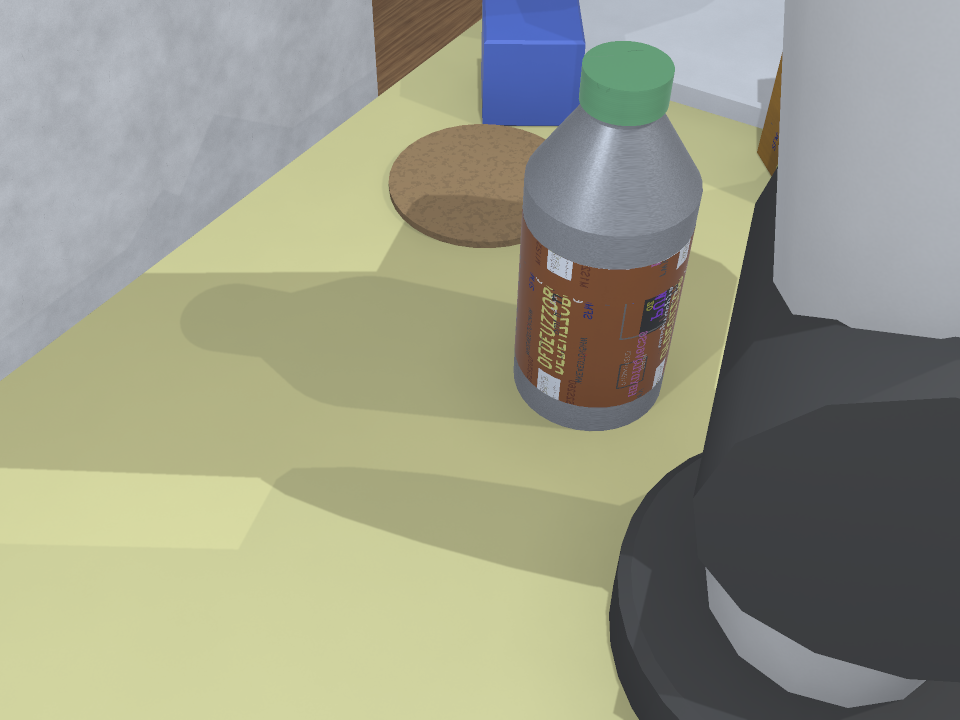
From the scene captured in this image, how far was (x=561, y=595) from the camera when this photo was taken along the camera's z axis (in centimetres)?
37.8

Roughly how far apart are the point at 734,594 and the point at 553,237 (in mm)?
150

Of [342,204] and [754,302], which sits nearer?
[754,302]

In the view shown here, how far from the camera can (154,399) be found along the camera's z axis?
0.44 meters

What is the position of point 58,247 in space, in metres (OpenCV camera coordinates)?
(-0.343, -0.091, 0.856)

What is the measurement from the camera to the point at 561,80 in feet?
1.81

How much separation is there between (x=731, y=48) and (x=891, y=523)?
460 millimetres

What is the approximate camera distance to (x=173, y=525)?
1.299ft

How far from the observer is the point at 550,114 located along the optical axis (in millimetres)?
566

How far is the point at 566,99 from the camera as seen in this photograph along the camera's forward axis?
1.835 feet

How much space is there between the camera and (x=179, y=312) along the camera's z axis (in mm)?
472

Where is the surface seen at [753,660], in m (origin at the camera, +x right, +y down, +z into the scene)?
(0.083, 0.092, 0.321)

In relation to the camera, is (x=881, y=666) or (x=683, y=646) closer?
(x=881, y=666)

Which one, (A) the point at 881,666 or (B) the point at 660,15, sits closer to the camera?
(A) the point at 881,666

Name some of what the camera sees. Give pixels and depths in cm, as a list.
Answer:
- bottle (605, 245): 35.6 cm

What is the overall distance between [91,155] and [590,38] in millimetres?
435

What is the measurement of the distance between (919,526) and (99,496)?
30.1 cm

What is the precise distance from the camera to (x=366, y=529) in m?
0.40
